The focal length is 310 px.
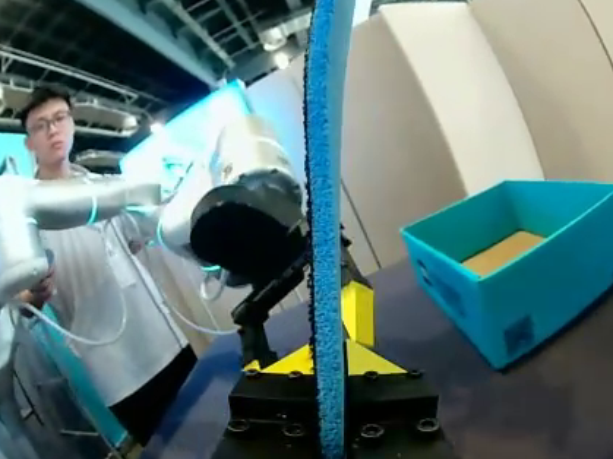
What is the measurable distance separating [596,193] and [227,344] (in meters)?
0.959

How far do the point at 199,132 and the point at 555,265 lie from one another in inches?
70.73

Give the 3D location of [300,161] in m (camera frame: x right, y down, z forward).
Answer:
(-0.040, -0.432, 1.933)

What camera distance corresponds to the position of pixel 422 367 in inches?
15.66

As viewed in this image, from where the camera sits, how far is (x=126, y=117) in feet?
18.606

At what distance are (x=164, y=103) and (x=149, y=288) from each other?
6.704 m

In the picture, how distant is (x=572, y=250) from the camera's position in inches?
10.84

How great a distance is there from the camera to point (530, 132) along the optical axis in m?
1.591

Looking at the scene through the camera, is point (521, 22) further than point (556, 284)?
Yes

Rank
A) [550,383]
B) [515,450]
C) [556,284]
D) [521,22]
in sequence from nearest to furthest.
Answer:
[515,450] → [550,383] → [556,284] → [521,22]

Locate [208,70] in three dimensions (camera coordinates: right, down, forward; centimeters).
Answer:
(-230.1, -357.9, 611.6)

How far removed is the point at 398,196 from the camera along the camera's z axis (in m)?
1.753

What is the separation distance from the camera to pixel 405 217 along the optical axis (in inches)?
69.88

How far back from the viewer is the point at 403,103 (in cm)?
153.5

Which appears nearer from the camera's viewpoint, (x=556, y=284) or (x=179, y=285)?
(x=556, y=284)

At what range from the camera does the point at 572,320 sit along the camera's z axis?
0.950ft

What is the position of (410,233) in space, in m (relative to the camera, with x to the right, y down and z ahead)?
(0.225, 0.008, 0.643)

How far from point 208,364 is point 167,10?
238.04 inches

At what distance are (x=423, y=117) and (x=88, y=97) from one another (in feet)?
20.774

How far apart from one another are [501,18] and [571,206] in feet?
6.080

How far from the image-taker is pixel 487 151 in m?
1.528

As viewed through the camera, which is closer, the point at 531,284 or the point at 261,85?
the point at 531,284

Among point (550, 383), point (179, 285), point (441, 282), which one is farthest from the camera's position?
point (179, 285)
